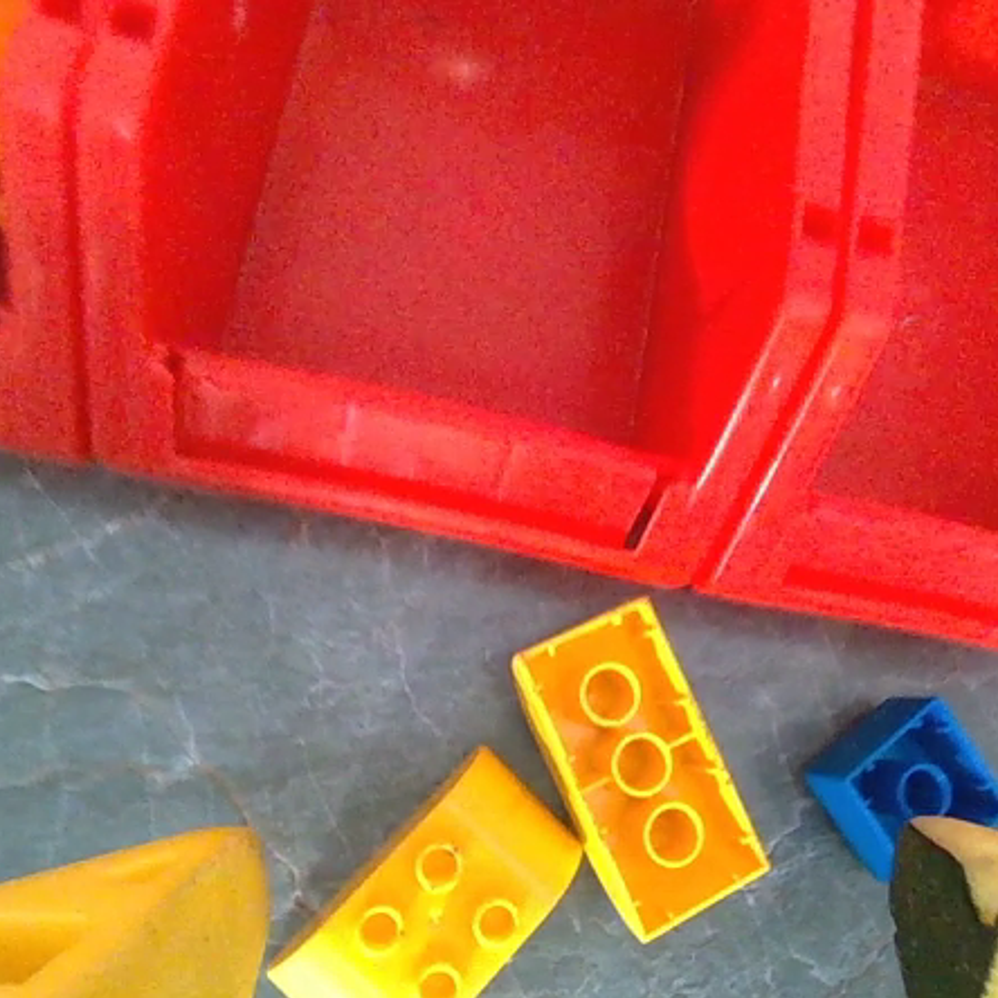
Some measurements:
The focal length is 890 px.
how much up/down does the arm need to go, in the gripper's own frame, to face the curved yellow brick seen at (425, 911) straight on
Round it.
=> Down: 3 inches
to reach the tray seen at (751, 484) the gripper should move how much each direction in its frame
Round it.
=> Right: 1 inch, up: 0 inches and forward: 3 inches
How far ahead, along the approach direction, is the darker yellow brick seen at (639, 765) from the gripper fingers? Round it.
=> 3 inches
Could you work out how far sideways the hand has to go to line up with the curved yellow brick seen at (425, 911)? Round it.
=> Left: 1 inch
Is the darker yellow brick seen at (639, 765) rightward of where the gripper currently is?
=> Yes
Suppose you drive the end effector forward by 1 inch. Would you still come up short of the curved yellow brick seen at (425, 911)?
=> Yes
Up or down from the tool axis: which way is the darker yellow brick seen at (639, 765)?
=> Down
